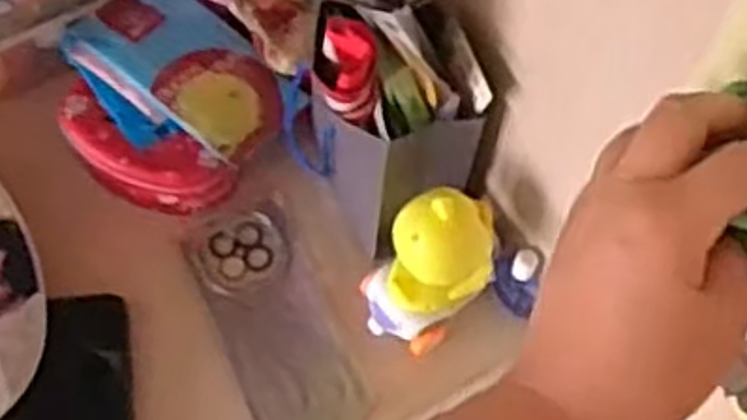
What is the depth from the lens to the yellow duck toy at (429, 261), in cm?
68.9
